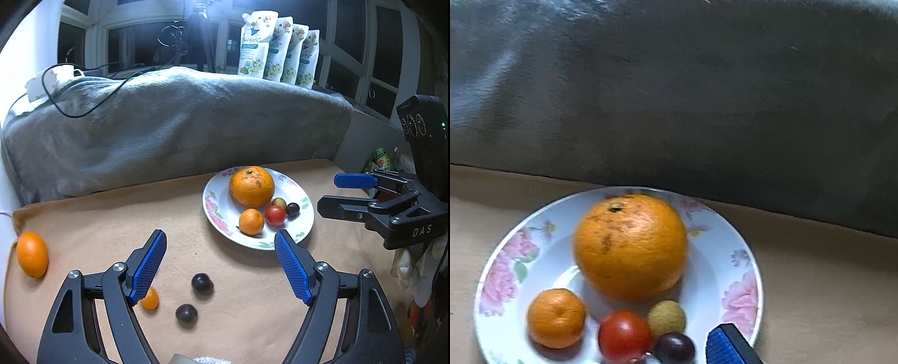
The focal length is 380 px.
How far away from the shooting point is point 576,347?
0.212 meters

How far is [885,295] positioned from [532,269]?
0.845 ft

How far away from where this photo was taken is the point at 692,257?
0.257 m

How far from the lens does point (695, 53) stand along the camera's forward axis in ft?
0.737

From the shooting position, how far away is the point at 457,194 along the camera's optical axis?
0.323 meters

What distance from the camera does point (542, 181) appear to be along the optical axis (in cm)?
31.1

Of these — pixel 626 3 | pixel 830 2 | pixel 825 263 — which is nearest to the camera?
pixel 830 2

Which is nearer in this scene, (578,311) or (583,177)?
(578,311)

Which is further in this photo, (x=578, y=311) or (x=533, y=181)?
(x=533, y=181)

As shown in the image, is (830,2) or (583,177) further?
(583,177)

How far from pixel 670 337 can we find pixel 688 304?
0.144 ft

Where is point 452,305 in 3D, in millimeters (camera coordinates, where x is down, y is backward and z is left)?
(89, -231, 158)

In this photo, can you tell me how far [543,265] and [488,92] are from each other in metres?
0.137

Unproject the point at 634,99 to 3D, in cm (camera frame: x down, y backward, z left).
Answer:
(-5.5, -25.0, 2.5)

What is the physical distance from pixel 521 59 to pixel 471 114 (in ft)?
0.234

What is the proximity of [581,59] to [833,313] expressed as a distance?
23.7 centimetres

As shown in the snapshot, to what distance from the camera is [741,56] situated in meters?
0.221

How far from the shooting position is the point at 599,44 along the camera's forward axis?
0.747 ft

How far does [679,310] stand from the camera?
8.48 inches

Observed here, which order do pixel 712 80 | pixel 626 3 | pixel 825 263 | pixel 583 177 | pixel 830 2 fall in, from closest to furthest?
1. pixel 830 2
2. pixel 626 3
3. pixel 712 80
4. pixel 825 263
5. pixel 583 177

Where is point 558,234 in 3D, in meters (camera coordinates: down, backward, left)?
(0.038, -0.265, 0.084)

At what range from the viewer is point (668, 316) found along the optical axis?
0.210 metres

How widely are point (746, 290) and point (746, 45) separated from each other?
0.145 metres
